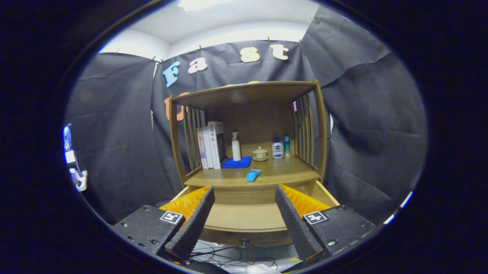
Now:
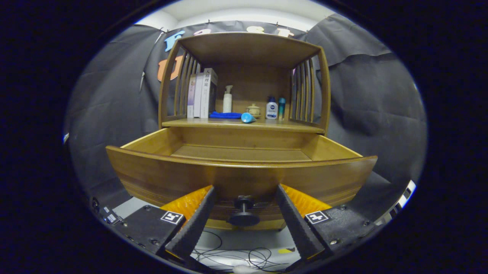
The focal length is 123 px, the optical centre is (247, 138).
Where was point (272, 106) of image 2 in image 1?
[277, 147]
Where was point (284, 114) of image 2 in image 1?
[290, 151]
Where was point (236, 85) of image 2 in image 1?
[241, 128]
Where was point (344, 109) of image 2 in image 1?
[349, 129]
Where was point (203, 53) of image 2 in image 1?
[203, 103]
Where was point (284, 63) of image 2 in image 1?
[284, 99]
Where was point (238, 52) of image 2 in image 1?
[235, 99]
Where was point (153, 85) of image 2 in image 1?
[163, 123]
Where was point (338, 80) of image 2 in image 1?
[341, 98]
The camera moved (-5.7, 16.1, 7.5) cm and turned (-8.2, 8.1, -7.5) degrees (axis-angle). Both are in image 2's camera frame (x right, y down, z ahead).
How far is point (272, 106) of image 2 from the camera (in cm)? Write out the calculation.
Same point in image 1: (277, 147)
Lens distortion: too large to triangulate
Estimated depth ≈ 61.0 cm
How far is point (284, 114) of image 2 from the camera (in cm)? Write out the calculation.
Same point in image 1: (290, 151)
Lens distortion: too large to triangulate
Estimated depth ≈ 64.5 cm
